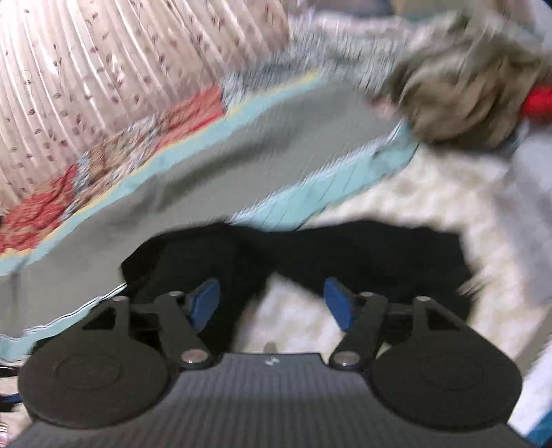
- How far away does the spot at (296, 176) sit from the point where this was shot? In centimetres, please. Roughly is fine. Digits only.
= 42
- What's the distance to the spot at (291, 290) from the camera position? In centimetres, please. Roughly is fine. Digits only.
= 24
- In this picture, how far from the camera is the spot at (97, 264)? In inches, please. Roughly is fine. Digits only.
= 20
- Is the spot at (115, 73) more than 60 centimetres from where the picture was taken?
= Yep.
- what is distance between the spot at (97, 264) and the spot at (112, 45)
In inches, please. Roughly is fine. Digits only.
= 41
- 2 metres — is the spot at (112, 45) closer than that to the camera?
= Yep.
